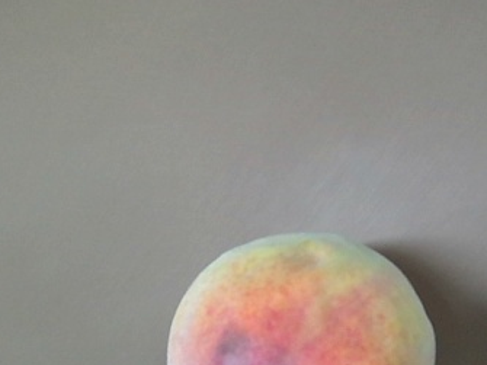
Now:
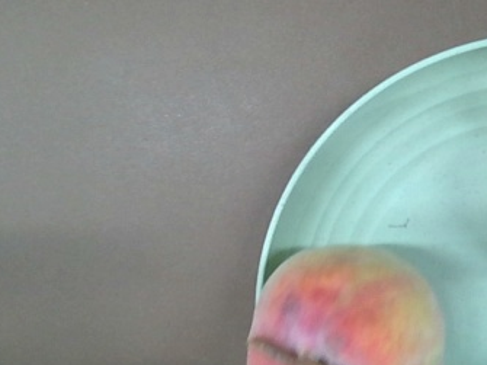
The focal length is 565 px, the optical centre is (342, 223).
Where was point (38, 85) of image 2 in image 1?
out of view
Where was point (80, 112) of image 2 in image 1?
out of view
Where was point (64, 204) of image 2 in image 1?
out of view
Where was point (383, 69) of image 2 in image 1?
out of view
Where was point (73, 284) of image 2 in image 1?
out of view
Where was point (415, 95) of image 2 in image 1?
out of view
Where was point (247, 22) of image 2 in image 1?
out of view
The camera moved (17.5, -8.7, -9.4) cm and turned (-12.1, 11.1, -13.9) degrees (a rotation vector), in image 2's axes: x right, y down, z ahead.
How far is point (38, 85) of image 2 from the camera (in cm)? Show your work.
In image 1: out of view, so can't triangulate
Estimated depth ≈ 27.6 cm
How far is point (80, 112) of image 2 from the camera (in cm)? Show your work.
In image 1: out of view, so can't triangulate
Estimated depth ≈ 27.4 cm
